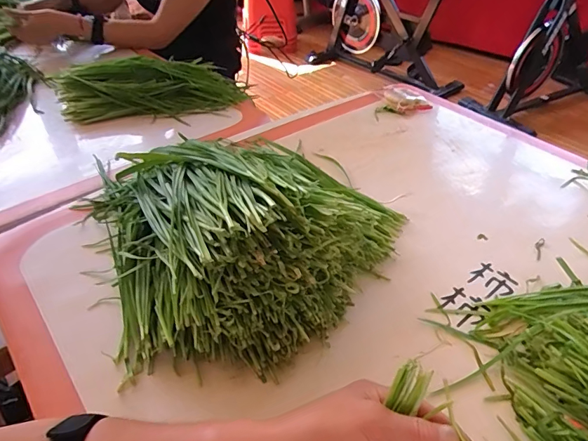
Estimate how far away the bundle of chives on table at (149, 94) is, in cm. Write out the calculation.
Endpoints: (59, 101), (242, 89)
Real size ≈ 34.4 cm
Apparent size = √((242 − 59)² + (101 − 89)²) = 183 px
Focal length ≈ 420 px
Distance = focal length × real size / apparent size = 420 × 34.4 / 183 = 79.0 cm
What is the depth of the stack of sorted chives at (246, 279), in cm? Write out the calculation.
Endpoints: (87, 216), (405, 216)
Real size ≈ 36.0 cm
Apparent size = 405 − 87 = 318 px
Distance = focal length × real size / apparent size = 420 × 36.0 / 318 = 47.5 cm
